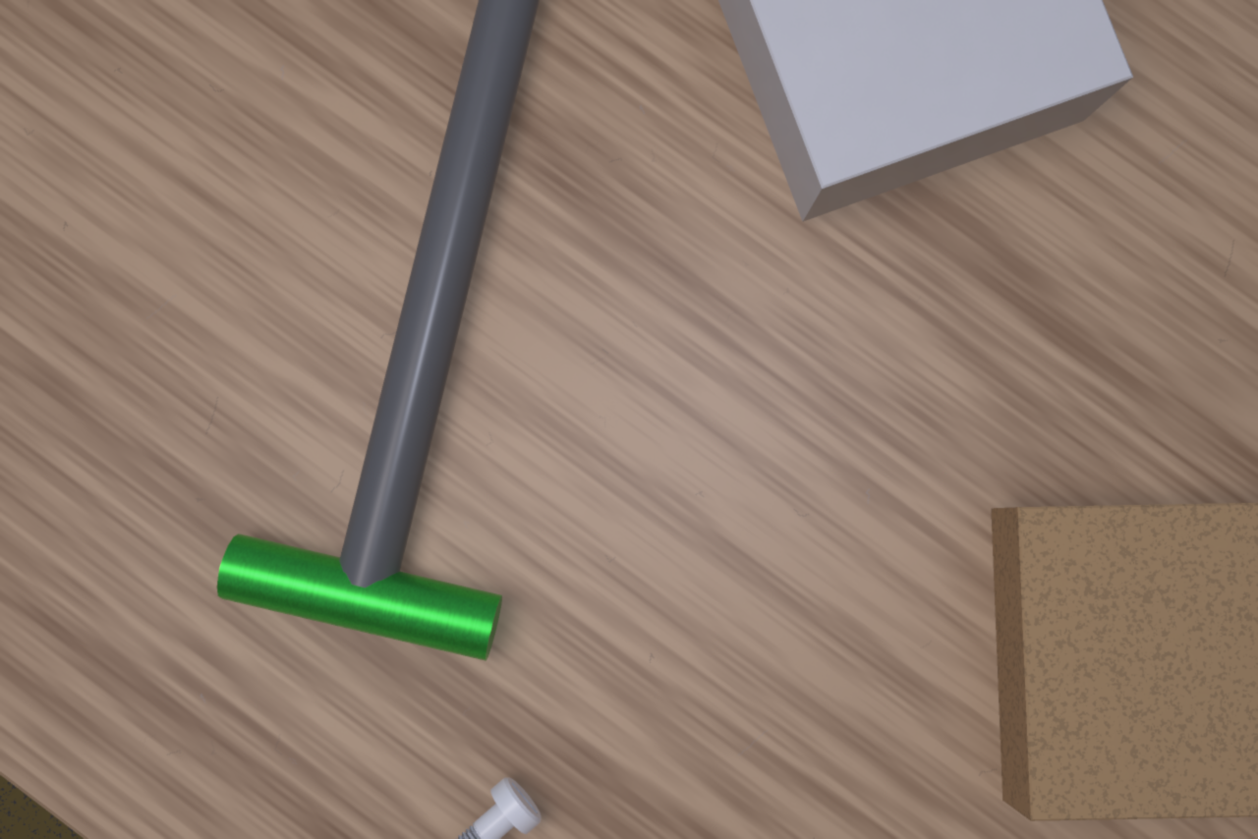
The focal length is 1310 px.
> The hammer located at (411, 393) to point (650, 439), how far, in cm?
About 10.1 centimeters.
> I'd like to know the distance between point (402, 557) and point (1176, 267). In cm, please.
Best guess: 34.6 centimeters.
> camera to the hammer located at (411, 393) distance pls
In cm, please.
Maybe 52.4 centimeters.
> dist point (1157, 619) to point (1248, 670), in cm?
It comes to 4.0 centimeters.
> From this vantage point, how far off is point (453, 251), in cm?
The depth is 53.0 centimeters.
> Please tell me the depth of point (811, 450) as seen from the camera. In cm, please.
That's 54.8 centimeters.
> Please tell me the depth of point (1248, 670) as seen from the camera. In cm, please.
Close to 50.3 centimeters.
